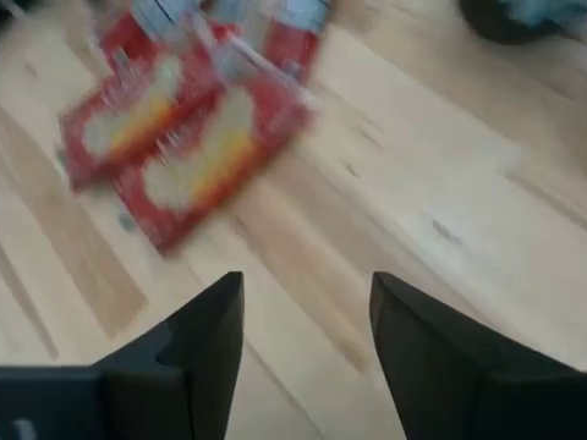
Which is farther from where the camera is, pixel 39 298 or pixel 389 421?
pixel 39 298

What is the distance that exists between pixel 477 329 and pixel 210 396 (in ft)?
0.16

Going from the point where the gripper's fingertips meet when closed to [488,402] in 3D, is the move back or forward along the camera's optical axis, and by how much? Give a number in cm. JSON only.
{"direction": "back", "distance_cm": 5.1}

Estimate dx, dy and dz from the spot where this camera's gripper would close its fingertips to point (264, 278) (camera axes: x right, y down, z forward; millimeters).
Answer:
(-23, 20, 155)

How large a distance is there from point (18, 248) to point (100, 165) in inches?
4.70

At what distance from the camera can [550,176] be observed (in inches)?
8.99

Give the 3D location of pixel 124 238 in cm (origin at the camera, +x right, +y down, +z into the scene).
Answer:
(-13.9, 1.6, 31.5)

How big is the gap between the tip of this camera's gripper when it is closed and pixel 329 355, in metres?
0.14

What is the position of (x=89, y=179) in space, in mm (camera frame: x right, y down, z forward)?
(-180, -36, 338)

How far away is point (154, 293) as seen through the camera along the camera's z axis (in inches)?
11.46

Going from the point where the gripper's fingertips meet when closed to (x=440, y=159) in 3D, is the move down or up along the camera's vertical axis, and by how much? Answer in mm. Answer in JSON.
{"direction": "up", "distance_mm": 57}

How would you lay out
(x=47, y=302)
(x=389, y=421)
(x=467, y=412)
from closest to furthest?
(x=467, y=412) → (x=389, y=421) → (x=47, y=302)

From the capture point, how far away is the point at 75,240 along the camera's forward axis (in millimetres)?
332

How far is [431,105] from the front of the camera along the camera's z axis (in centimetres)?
26.8

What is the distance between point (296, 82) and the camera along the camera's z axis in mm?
301

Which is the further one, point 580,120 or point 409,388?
point 580,120

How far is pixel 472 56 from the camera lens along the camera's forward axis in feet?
0.89

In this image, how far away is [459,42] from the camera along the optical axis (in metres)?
0.28

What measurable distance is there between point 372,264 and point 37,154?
345 mm

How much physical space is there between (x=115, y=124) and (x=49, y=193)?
9.9 centimetres

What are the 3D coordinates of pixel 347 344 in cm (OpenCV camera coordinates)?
(3.1, 7.2, 23.3)

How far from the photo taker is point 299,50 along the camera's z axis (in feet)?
1.00

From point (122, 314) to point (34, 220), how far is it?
14.6 cm

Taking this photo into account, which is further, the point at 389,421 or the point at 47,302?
the point at 47,302

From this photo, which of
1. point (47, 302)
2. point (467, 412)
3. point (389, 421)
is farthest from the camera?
point (47, 302)

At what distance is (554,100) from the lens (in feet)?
0.79

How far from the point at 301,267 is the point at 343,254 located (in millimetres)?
28
